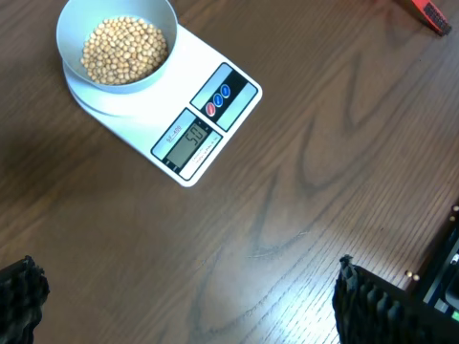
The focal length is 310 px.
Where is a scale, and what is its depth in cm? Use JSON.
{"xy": [176, 119], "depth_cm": 35.6}
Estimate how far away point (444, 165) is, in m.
0.382
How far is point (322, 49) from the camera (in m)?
0.404
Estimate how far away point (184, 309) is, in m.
0.342
